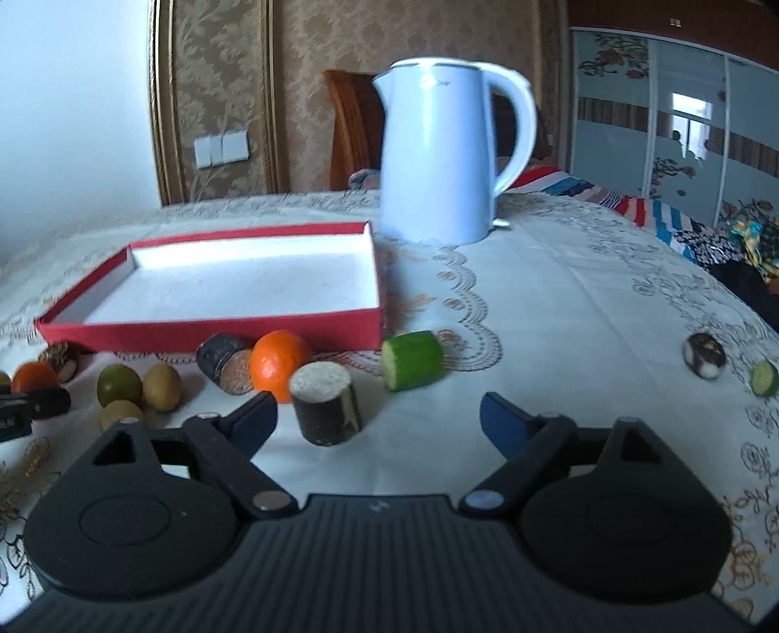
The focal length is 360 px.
The answer for where the white kettle at (442, 185) is vertically in the image relative to the cucumber slice at (412, 359) is up.
Pushing the cucumber slice at (412, 359) to the white kettle at (442, 185) moves it, in depth from the camera, farther
